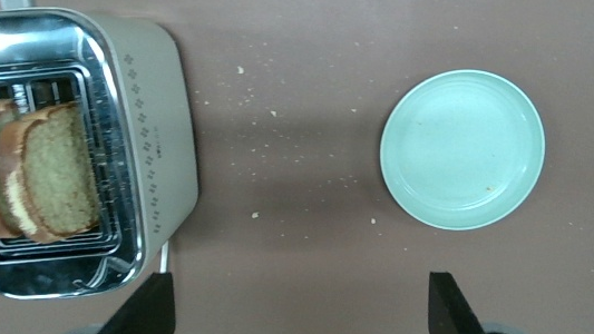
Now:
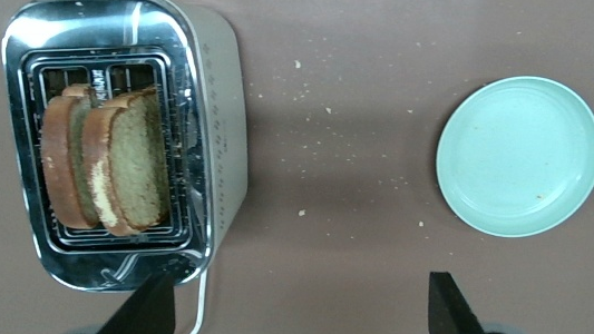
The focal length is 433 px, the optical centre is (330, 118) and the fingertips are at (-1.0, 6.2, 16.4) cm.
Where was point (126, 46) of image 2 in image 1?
[43, 60]
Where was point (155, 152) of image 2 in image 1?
[84, 161]
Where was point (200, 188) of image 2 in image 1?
[125, 194]
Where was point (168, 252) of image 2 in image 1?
[99, 257]
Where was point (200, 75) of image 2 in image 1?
[119, 85]
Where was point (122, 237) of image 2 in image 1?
[52, 245]
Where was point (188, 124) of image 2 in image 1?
[109, 132]
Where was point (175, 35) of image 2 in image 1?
[89, 47]
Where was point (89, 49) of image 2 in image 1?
[9, 65]
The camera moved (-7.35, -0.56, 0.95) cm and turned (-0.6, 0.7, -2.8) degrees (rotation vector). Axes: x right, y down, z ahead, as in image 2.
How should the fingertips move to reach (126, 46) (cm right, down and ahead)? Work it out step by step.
Match in image 1: (43, 60)
Lens distortion: small
With the camera's turn undone = (43, 60) rotated by (0.6, -0.7, 2.8) degrees = (38, 41)
Parallax in x = 38 - 126 = -88 px
Pixels from centre = 38 - 330 = -292 px
Depth = (focal length * move right - pixels from centre * move ahead) / parallax = (433 * (-7.35) - (-292) * 0.95) / (-88) = (-3182.55 - (-277.4)) / (-88) = -2905.15 / (-88) = 33.0 cm
Right of the camera ≈ -15.7 cm
Down from the camera ≈ -5.5 cm
Offset = (right, down, depth) - fingertips = (-15.7, -5.5, 33.0) - (-1.0, 6.2, 16.4) = (-14.7, -11.7, 16.6) cm
Would closing now pinch that exact spot? no
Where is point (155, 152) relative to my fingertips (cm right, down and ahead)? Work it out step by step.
Match in image 1: (84, 161)
Lens distortion: small
With the camera's turn undone = (84, 161) rotated by (0.6, -0.7, 2.8) degrees = (75, 144)
Parallax in x = 75 - 155 = -80 px
Pixels from centre = 75 - 330 = -255 px
Depth = (focal length * move right - pixels from centre * move ahead) / parallax = (433 * (-7.35) - (-255) * 0.95) / (-80) = (-3182.55 - (-242.25)) / (-80) = -2940.3 / (-80) = 36.8 cm
Right of the camera = (x - centre x) * depth / focal length = (155 - 330) * 36.8 / 433 = -14.9 cm
Down from the camera = (y - centre y) * depth / focal length = (152 - 118) * 36.8 / 433 = 2.9 cm
Offset = (right, down, depth) - fingertips = (-14.9, 2.9, 36.8) - (-1.0, 6.2, 16.4) = (-13.9, -3.3, 20.4) cm
Would closing now pinch that exact spot? no
